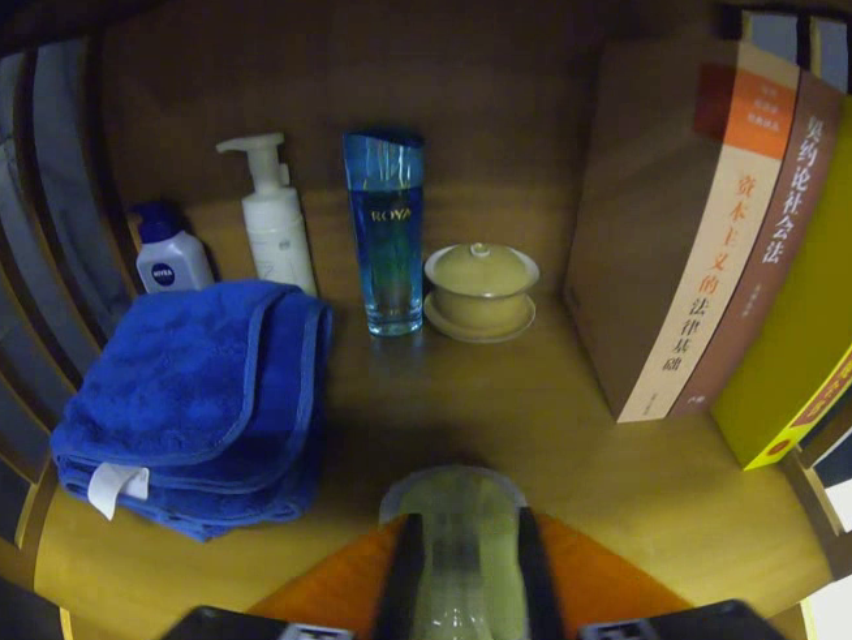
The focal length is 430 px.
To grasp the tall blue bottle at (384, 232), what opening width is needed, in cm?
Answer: I'd say 4.8 cm.
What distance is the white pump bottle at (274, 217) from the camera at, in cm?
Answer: That's 28.3 cm.
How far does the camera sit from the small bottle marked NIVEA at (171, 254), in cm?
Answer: It's roughly 28.2 cm from the lens.
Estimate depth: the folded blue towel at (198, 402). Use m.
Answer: The camera is 0.191 m from the folded blue towel at (198, 402).
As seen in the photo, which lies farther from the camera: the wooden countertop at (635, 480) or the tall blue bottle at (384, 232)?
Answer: Farther: the tall blue bottle
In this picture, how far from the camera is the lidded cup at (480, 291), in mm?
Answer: Approximately 296 mm.
